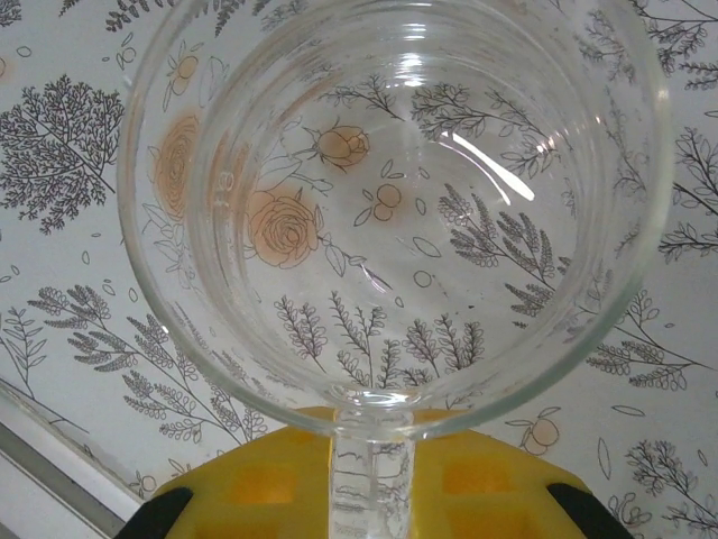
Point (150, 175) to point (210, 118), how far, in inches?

1.3 in

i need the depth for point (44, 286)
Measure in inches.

6.7 in

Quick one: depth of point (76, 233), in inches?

6.8 in

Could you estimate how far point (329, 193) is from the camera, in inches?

6.5 in

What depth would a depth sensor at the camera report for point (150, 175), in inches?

6.6 in

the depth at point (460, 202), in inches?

6.3 in

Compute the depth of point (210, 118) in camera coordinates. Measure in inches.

6.6 in

